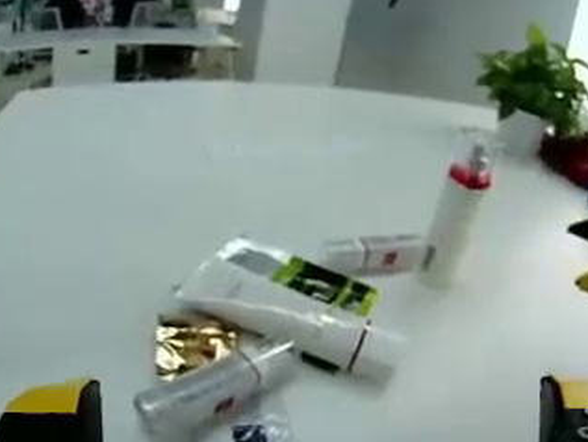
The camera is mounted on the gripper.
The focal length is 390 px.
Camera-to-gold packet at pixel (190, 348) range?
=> 0.281 m
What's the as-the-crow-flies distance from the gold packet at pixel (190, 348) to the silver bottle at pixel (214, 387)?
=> 0.062 m
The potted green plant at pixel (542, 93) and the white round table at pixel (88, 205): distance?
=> 1.021 m
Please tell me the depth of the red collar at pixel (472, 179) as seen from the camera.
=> 0.339 m
